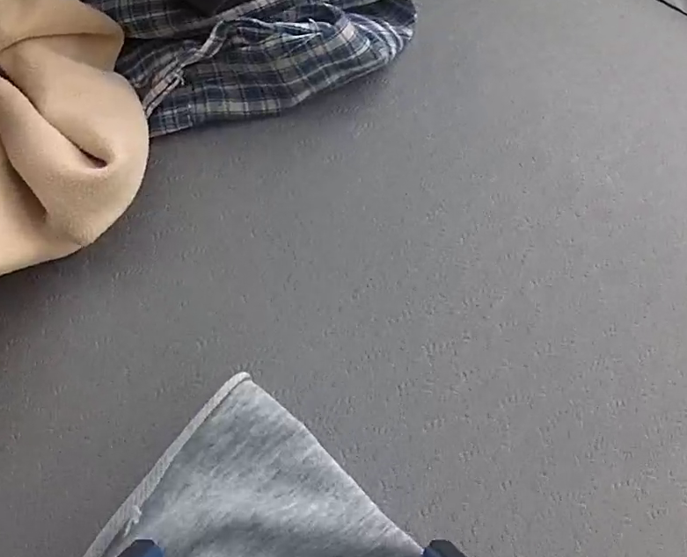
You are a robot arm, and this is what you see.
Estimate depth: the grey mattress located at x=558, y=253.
20.1 centimetres

